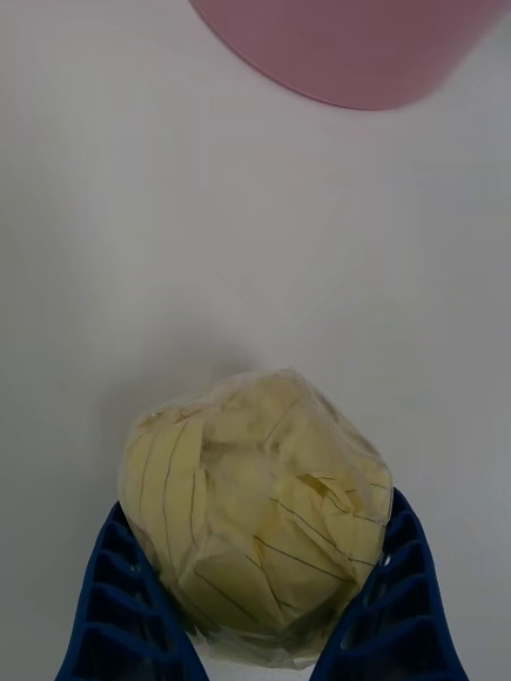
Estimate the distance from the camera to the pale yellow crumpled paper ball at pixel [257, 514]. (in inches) 3.4 inches
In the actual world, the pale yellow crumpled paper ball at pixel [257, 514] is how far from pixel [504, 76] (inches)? 10.3 inches
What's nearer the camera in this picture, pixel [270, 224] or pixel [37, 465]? Pixel [37, 465]
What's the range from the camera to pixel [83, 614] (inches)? 3.4 inches
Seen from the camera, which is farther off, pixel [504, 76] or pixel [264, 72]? Pixel [504, 76]
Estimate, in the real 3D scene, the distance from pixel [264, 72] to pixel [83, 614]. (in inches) 7.6 inches
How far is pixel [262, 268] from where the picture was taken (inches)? 6.6 inches
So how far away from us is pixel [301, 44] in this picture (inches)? 6.7 inches
